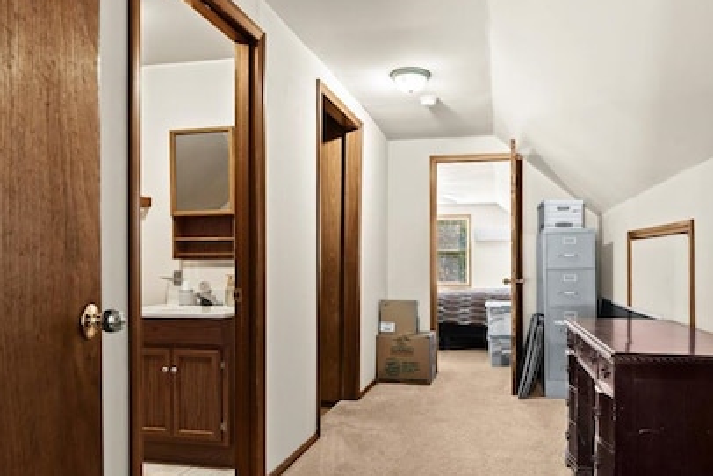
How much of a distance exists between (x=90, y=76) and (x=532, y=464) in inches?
102

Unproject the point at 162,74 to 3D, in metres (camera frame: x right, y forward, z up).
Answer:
(-1.23, 3.59, 1.04)

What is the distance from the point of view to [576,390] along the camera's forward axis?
8.13 ft

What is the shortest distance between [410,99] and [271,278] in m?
2.13

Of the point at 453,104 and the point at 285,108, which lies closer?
the point at 285,108

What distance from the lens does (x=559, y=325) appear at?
4161mm

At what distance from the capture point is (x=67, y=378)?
3.71 feet

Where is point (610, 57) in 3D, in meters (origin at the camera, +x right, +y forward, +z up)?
(1.05, 2.16, 0.74)

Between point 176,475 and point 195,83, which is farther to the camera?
point 195,83

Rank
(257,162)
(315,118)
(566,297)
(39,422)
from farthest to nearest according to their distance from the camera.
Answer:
1. (566,297)
2. (315,118)
3. (257,162)
4. (39,422)

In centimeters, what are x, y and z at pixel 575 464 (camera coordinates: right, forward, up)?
(106, 245, -110)

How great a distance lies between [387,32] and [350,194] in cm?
151

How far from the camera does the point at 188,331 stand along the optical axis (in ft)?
9.26

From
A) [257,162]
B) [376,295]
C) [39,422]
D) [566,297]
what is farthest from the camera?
[376,295]

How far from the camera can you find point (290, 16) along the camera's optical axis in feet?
9.50

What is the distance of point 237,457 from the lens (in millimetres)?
2461

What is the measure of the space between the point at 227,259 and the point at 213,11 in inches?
61.9

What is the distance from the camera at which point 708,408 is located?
5.15ft

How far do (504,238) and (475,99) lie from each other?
18.2 feet

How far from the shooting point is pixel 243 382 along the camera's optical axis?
247 cm

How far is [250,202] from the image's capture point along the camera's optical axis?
2.54m

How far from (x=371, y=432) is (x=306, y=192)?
156 cm

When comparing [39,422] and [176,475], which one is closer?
[39,422]
